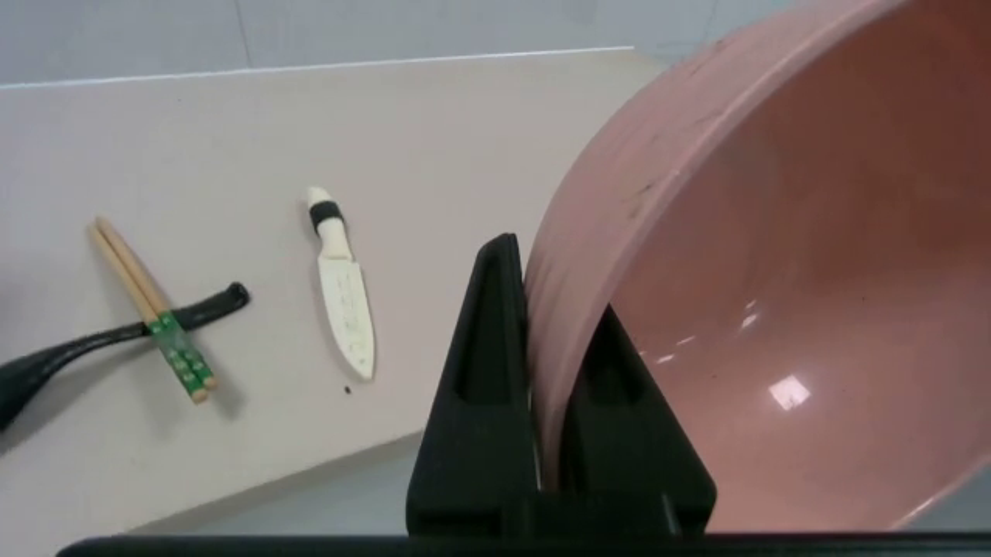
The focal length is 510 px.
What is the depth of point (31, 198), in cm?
41.8
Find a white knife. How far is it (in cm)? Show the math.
Location: (342, 283)
Endpoints: (322, 287), (360, 279)
Span in pixels = √((360 − 322)² + (287 − 279)²) = 39 px
Physical span ≈ 2.6 cm
Depth = focal length × physical span ÷ span in pixels = 510 × 2.6 ÷ 39 = 34.0 cm
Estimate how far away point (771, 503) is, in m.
0.145
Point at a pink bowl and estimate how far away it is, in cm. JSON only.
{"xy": [768, 215], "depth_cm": 14.4}
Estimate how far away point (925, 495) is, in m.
0.136
